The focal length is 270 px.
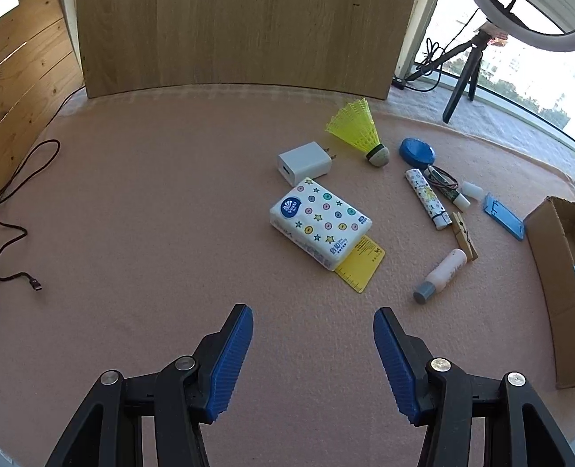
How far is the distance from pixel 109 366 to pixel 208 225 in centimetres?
16.3

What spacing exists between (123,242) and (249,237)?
13.0 centimetres

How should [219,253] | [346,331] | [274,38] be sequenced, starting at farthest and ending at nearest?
1. [274,38]
2. [219,253]
3. [346,331]

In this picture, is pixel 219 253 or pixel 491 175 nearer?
pixel 219 253

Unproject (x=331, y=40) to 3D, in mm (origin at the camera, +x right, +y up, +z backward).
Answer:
(57, 287, -325)

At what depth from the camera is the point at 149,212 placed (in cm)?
25.5

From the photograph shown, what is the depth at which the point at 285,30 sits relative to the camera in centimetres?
31.6

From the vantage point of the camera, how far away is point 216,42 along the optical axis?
0.329 metres

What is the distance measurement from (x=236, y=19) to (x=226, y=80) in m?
0.105

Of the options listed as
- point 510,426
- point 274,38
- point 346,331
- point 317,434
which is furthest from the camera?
point 274,38

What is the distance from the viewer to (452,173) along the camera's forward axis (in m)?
0.318

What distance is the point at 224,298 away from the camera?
219 mm

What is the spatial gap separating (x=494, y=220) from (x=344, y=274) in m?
0.233

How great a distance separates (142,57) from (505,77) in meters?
0.789

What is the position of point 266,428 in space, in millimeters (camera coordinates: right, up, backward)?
(-20, -147, -167)

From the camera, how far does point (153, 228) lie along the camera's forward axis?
0.247 meters

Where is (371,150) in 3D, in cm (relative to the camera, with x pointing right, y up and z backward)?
(9.5, 9.7, -29.3)

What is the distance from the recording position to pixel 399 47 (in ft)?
1.054

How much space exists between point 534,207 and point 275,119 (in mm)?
434

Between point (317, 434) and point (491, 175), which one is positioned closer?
point (317, 434)

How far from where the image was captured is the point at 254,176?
286 mm

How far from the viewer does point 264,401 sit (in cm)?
17.8
